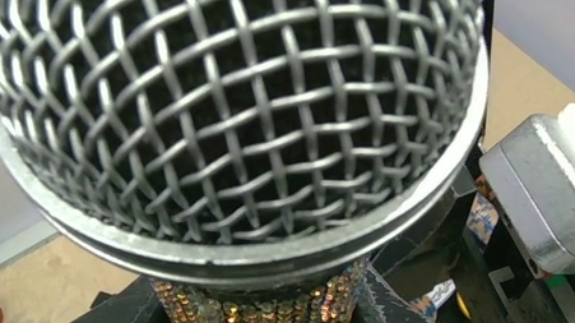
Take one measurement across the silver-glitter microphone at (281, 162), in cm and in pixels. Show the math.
Real span ≈ 5.2 cm
Endpoints: (4, 162), (463, 162)
Apparent span = 463 - 4 = 459 px
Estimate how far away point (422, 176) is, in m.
0.06
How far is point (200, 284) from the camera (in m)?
0.06
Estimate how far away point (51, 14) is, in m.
0.05
